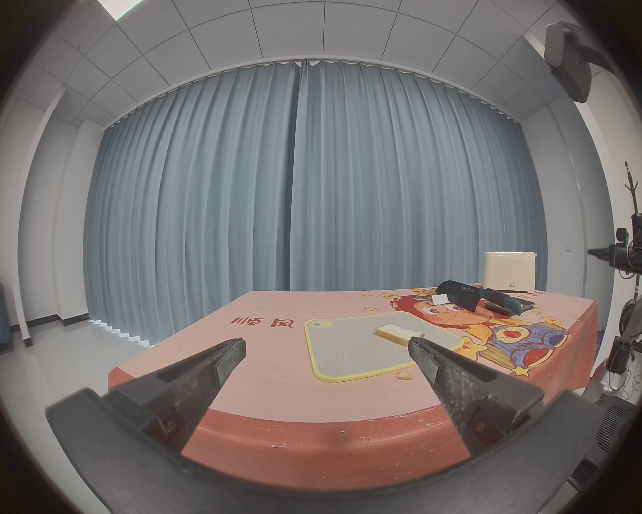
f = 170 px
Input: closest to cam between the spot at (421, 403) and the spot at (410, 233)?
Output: The spot at (421, 403) is in front.
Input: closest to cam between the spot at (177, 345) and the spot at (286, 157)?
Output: The spot at (177, 345) is in front.
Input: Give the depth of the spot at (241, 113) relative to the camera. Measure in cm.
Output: I'd say 113.3cm.
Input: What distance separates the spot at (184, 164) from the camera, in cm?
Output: The depth is 115.4cm.
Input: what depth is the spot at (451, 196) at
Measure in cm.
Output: Estimated at 122.2cm.
